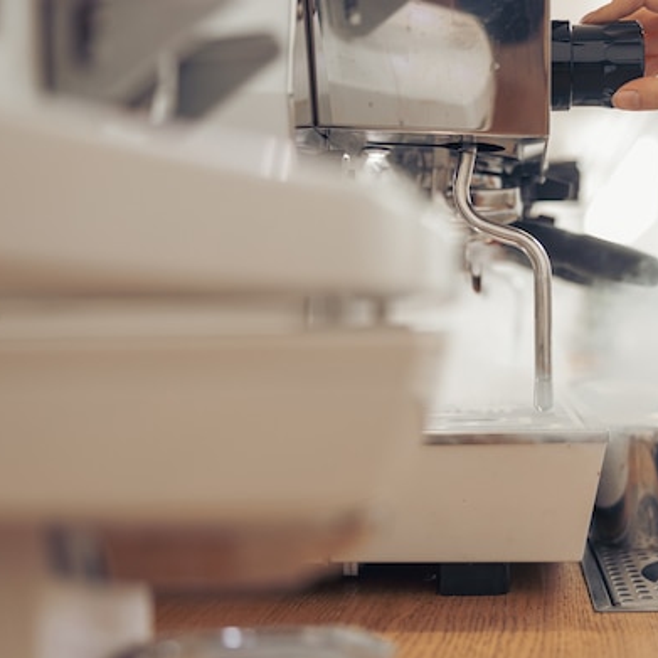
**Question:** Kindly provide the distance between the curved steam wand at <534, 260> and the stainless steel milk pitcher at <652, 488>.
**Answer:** Best guess: 20.4 centimetres.

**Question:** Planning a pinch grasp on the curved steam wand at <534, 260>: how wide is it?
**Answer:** That'd be about 1.0 centimetres.

